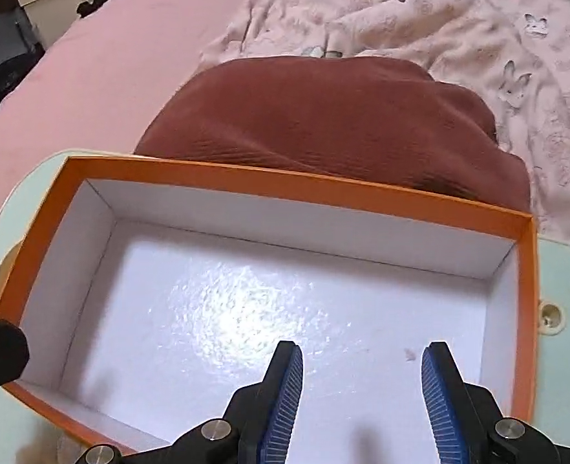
which of the point at x=355, y=116 and the point at x=74, y=428 does the camera see from farther away the point at x=355, y=116
I want to know how far the point at x=177, y=79 is from the camera. A rough figure will do. around 27 inches
Estimate the distance between the camera and the point at x=127, y=48. A rough figure will do. around 32 inches
Which is more close to camera, the point at x=560, y=254 or the point at x=434, y=388? the point at x=434, y=388
Say the depth of the point at x=452, y=389. A rough figure will do. around 3 inches
